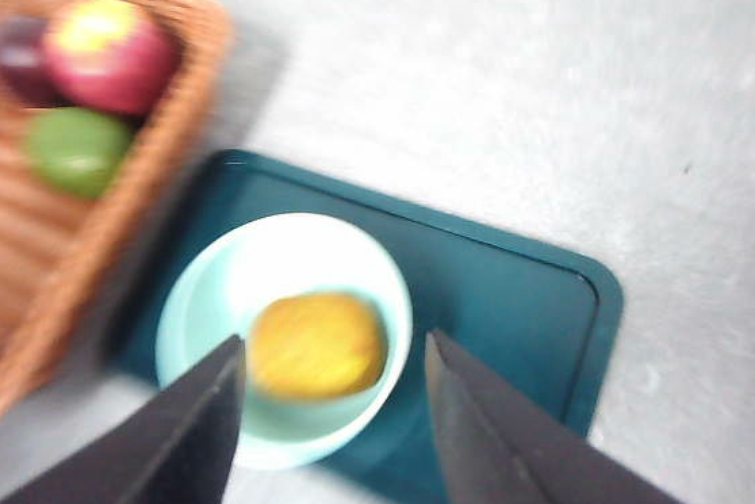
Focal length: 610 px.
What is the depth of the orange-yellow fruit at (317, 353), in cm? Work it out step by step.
True span ≈ 5.3 cm
Opposite edges: (317, 293), (317, 401)
Span in the image = 401 − 293 = 108 px
Depth = focal length × true span / span in the image = 610 × 5.3 / 108 = 29.9 cm
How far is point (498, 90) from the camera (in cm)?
39.6
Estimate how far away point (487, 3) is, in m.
0.427
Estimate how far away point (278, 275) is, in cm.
34.4
